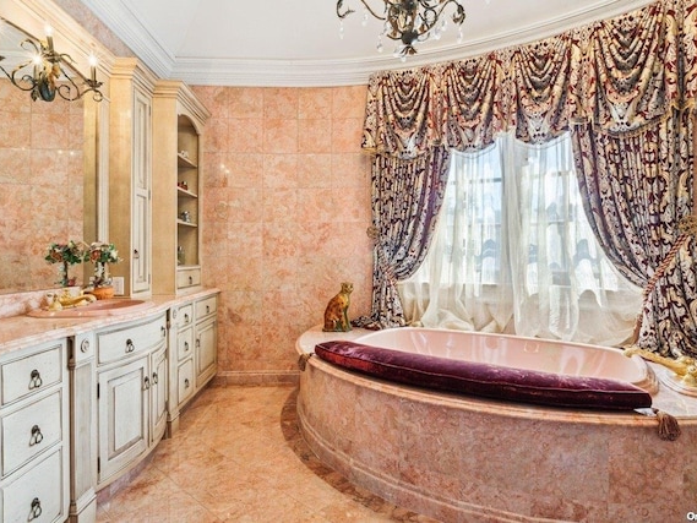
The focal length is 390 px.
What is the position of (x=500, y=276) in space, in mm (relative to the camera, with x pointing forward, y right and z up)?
(3045, 1207, -117)

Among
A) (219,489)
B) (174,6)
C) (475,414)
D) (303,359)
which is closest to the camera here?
(475,414)

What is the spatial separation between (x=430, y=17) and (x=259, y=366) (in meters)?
3.26

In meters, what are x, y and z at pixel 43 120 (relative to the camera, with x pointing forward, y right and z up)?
(2.14, -1.62, 0.75)

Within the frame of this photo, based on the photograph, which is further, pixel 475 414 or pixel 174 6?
pixel 174 6

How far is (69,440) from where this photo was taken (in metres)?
1.67

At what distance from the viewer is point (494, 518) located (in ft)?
5.43

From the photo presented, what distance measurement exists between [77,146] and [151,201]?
0.68m

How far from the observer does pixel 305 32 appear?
11.3 ft

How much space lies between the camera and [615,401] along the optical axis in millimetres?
1583

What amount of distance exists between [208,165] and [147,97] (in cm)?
84

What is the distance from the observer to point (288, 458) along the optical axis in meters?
2.34

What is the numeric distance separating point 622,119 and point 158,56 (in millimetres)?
3592

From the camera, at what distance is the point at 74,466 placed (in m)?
1.69

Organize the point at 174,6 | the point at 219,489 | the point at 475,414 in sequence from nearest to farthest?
the point at 475,414, the point at 219,489, the point at 174,6

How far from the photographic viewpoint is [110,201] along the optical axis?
2664 mm

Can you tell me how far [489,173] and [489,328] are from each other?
124 cm

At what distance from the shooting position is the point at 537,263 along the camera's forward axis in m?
2.88

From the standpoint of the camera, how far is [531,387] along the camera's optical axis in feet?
5.50

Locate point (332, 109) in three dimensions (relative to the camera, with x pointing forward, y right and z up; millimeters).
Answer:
(3620, -143, 1406)

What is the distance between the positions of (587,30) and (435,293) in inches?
85.6

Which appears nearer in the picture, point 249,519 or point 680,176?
point 249,519

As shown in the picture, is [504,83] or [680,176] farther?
[504,83]
